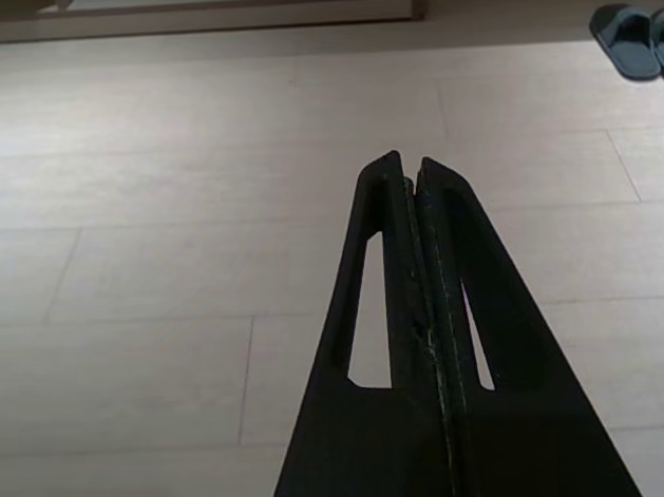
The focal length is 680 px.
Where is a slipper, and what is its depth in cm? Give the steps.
Position in the image: (621, 22)
Endpoints: (601, 47), (652, 38)
Apparent size = √((652 - 601)² + (47 - 38)²) = 52 px
Actual size ≈ 10.4 cm
Depth = focal length × actual size / apparent size = 680 × 10.4 / 52 = 136.0 cm
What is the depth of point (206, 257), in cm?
102.8
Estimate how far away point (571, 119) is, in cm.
124.4
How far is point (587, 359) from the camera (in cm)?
86.3
